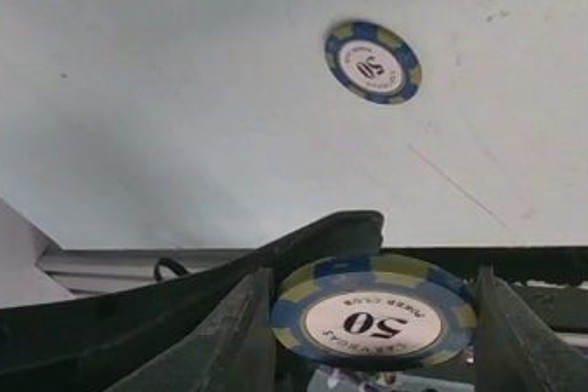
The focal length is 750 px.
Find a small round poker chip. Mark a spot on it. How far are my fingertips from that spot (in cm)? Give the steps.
Where the fingertips would meet: pixel (376, 288), depth ≈ 14.9 cm
Small round poker chip: pixel (375, 68), depth ≈ 29.0 cm
Forward = object depth − fingertip depth = 29.0 − 14.9 = 14.1 cm
Right of the fingertips ≈ -0.2 cm
Down from the fingertips ≈ -6.9 cm
Distance = √(forward² + right² + down²) = √(14.1² + (-0.2)² + (-6.9)²) = 15.7 cm
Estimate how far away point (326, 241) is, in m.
0.179
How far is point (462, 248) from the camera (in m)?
0.380
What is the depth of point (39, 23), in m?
0.364
